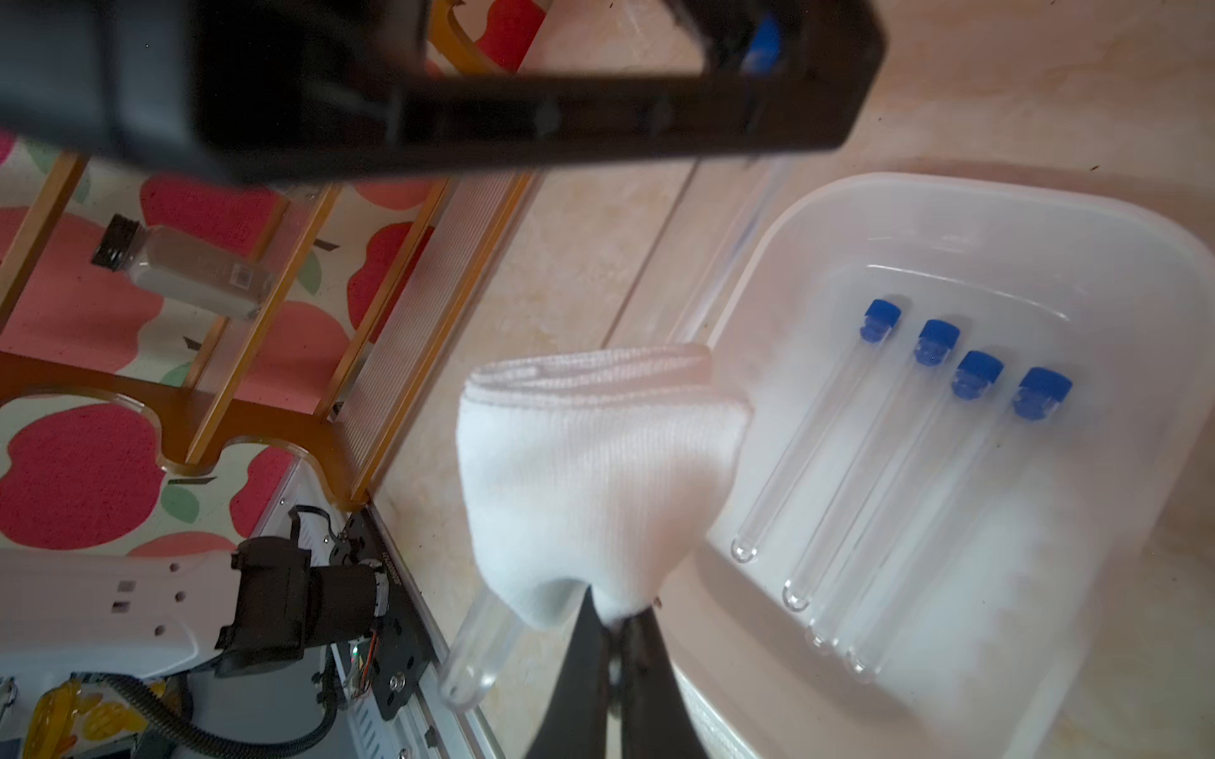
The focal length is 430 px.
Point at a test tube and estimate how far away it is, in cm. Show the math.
Pixel: (850, 370)
Edge pixels: (737, 561), (890, 303)
Apparent size = √((890 - 737)² + (561 - 303)²) = 300 px
Physical size ≈ 16.3 cm
Distance = focal length · physical size / apparent size = 430 · 16.3 / 300 = 23.4 cm
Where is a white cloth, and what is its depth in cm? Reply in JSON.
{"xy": [597, 441], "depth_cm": 8.3}
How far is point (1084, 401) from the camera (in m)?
0.188
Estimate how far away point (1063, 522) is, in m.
0.183
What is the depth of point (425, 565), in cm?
40.7
